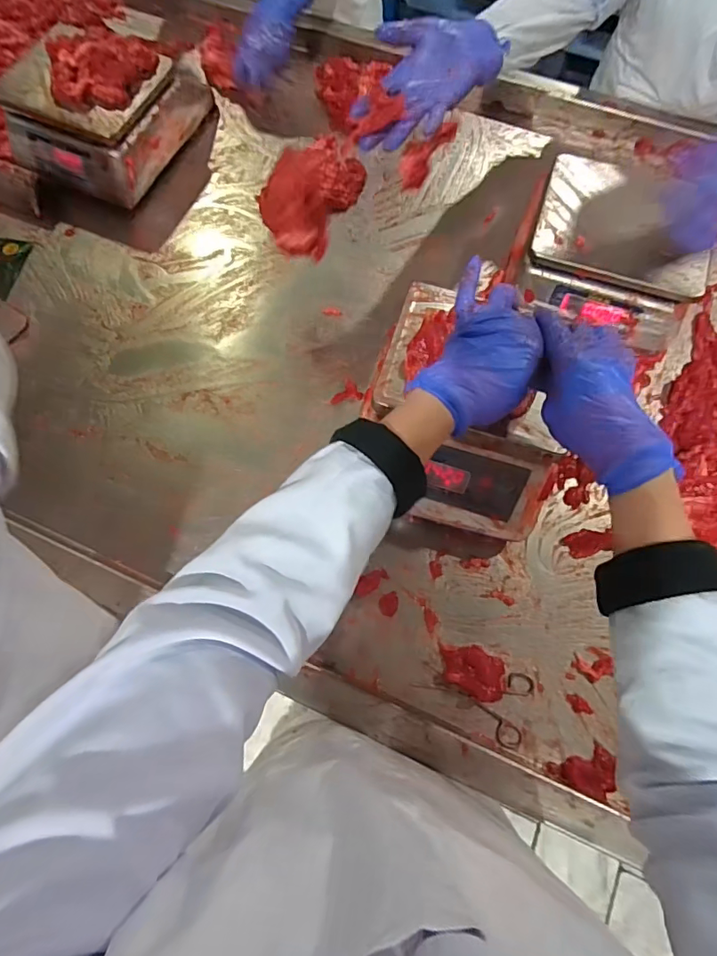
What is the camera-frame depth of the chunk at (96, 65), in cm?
73.1
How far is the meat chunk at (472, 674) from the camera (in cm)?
55.9
